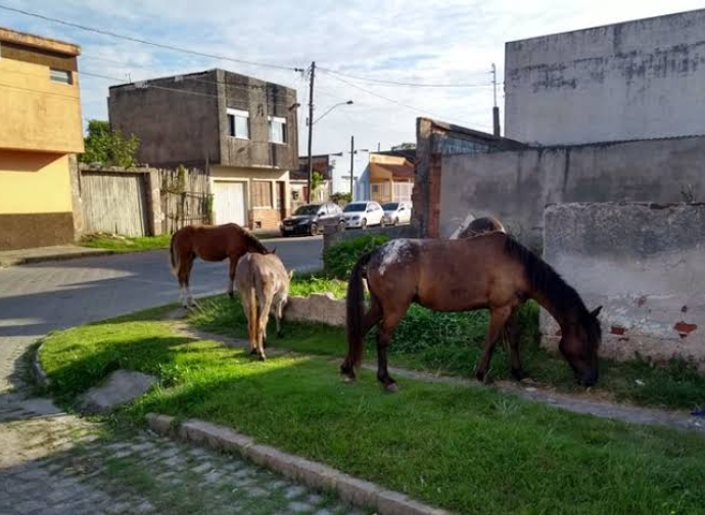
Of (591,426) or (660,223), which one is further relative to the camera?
(660,223)

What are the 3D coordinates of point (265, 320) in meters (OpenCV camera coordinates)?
(-1.04, 0.75, 6.63)

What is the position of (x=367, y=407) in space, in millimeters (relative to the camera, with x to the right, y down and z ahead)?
(123, 1247, 4648)

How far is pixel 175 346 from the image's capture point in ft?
23.2

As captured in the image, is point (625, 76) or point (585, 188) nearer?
point (585, 188)

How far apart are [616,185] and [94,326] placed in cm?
914

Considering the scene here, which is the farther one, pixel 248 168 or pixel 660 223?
pixel 248 168

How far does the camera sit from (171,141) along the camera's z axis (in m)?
29.9

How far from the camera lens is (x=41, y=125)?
1870 centimetres

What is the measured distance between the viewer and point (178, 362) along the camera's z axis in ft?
20.7

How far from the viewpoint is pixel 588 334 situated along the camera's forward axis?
16.6 ft

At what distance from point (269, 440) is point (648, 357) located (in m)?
3.84

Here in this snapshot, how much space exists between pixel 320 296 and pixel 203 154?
75.5ft

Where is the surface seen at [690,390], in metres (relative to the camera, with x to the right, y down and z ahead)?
(2.90, 1.15, 4.80)

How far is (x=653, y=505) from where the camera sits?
304 centimetres

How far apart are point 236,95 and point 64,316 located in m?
22.1

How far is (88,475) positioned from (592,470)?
11.7 feet

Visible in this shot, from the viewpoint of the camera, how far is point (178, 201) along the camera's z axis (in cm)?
2545

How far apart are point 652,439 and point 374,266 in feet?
8.46

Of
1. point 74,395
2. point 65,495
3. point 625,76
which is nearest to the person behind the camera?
point 65,495

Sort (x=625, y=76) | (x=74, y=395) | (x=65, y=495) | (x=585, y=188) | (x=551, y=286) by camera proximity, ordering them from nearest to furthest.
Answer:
(x=65, y=495) → (x=551, y=286) → (x=74, y=395) → (x=585, y=188) → (x=625, y=76)

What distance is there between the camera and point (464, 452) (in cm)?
376

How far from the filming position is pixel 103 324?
866 centimetres
